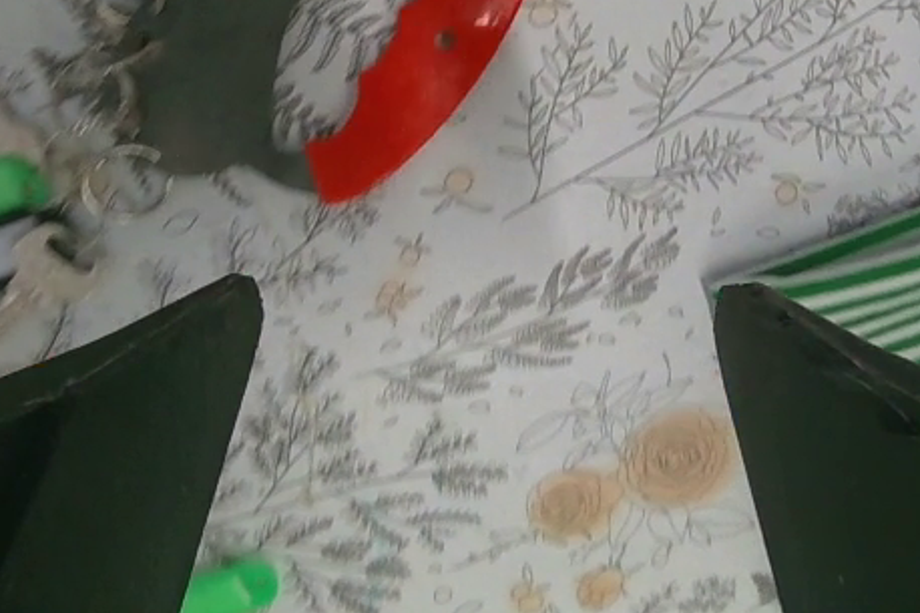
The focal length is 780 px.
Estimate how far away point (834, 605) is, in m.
0.099
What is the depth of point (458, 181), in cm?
24.0
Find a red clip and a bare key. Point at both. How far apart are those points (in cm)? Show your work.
Red clip: pixel (450, 31), depth ≈ 22.4 cm
Bare key: pixel (49, 282), depth ≈ 23.0 cm
Gap across the image ≈ 14.0 cm
Depth gap = 23.0 − 22.4 = 0.6 cm
Distance = √(gap across the image² + depth gap²) = √(14.0² + 0.6²) = 14.0 cm
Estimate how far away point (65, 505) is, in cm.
8.4
